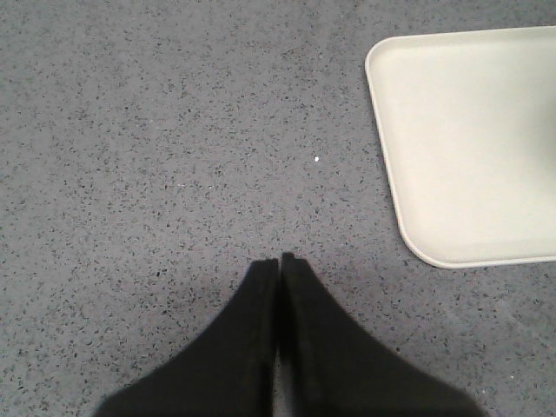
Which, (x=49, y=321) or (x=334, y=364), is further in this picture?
(x=49, y=321)

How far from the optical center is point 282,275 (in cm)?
11.4

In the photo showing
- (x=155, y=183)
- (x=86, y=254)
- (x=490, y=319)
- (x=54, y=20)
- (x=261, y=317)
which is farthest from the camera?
(x=54, y=20)

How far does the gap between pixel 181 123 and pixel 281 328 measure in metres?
0.297

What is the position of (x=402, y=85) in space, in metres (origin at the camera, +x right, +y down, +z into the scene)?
(0.112, -0.094, 0.388)

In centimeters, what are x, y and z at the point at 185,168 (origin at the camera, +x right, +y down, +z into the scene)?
(-7.8, -1.8, 35.6)

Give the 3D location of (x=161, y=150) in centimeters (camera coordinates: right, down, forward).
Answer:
(-10.0, -3.3, 36.4)

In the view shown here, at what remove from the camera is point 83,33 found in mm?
428

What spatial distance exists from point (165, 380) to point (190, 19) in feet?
1.401

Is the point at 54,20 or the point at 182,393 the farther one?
the point at 54,20

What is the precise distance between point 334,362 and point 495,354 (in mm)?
269

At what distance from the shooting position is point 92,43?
42.1 cm

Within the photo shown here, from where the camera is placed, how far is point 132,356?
290 mm

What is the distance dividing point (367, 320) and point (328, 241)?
0.063 meters

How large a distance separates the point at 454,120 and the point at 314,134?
0.398 feet

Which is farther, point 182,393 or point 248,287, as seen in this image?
point 248,287

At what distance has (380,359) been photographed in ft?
0.233

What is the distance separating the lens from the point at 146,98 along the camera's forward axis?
39.0 centimetres

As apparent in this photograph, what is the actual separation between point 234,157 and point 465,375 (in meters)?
0.232

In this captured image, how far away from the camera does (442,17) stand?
0.429m

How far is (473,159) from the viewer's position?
0.352 metres

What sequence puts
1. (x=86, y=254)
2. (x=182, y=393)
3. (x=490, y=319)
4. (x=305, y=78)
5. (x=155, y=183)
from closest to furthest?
1. (x=182, y=393)
2. (x=490, y=319)
3. (x=86, y=254)
4. (x=155, y=183)
5. (x=305, y=78)

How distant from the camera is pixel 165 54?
1.359 feet
